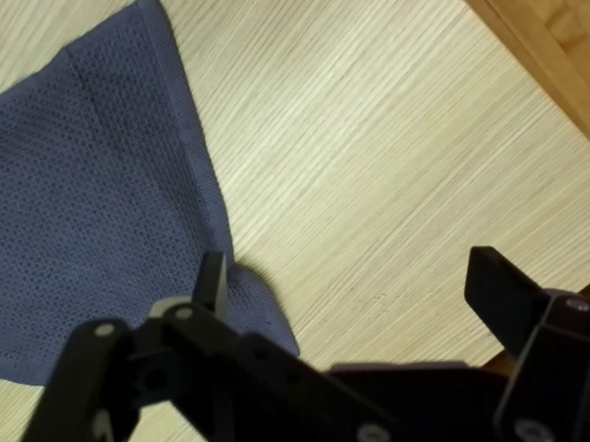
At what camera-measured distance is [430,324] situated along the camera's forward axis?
452 millimetres

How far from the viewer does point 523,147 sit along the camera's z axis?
1.245 ft

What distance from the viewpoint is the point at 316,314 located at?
0.433m

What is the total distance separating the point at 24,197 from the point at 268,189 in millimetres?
185

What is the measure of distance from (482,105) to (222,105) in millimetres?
202

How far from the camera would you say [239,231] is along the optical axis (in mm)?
384

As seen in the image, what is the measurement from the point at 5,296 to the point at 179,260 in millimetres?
142

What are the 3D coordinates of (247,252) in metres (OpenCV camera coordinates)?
(-0.042, 0.028, 0.394)

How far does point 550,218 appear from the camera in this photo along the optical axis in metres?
0.413

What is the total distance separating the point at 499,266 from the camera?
14.3 centimetres

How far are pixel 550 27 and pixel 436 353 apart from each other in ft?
3.056

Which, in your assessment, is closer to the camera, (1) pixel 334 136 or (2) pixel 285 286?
(1) pixel 334 136

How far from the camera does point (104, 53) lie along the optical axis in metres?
0.300

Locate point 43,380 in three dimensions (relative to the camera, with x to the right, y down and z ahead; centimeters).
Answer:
(-22.5, 14.3, 38.7)

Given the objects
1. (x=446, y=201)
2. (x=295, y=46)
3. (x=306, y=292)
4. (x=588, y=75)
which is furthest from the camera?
(x=588, y=75)

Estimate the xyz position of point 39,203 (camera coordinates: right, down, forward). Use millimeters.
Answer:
(-190, -13, 320)

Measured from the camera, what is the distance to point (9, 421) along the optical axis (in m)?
0.453

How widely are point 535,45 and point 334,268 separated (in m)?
0.951

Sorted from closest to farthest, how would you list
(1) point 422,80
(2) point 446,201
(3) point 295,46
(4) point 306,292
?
1. (3) point 295,46
2. (1) point 422,80
3. (2) point 446,201
4. (4) point 306,292

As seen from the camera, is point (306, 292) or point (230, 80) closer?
point (230, 80)

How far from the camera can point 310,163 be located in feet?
1.195

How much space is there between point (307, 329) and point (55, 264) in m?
0.235

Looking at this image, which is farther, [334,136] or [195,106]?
[334,136]
